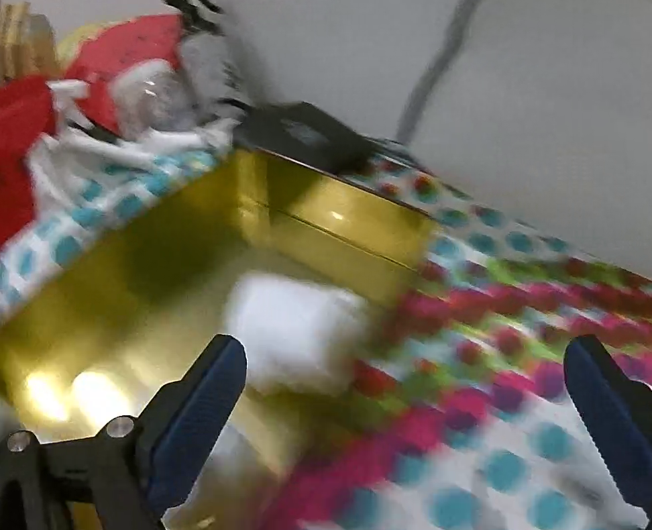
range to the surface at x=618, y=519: 14.6 centimeters.
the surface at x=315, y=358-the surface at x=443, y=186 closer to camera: The surface at x=315, y=358.
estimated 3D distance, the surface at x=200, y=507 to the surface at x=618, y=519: 20.7 centimeters.
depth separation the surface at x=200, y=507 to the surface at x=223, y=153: 20.6 centimeters.
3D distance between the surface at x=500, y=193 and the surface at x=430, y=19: 16.7 centimeters.
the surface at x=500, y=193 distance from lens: 34.2 centimeters.
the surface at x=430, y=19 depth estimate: 29.5 centimeters.
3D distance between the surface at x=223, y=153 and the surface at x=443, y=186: 20.6 centimeters.
